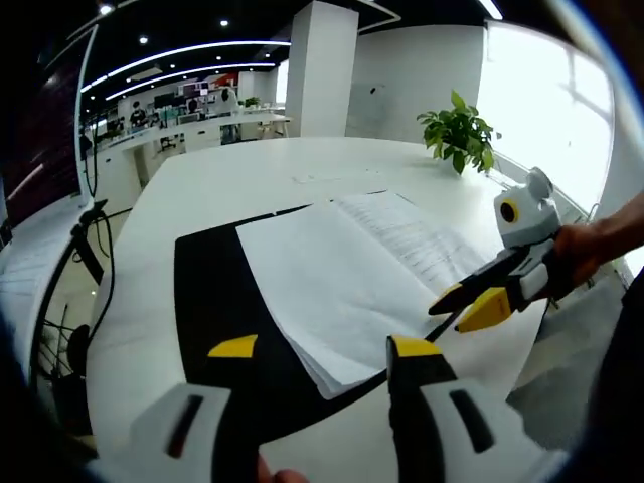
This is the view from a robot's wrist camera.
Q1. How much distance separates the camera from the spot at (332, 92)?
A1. 2.41 meters

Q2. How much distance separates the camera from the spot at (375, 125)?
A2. 2.92 meters

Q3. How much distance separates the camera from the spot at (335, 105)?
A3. 2.57 meters

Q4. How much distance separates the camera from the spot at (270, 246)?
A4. 0.31 meters

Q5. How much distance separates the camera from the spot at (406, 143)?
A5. 1.29 meters

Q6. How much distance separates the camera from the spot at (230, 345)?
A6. 0.09 meters

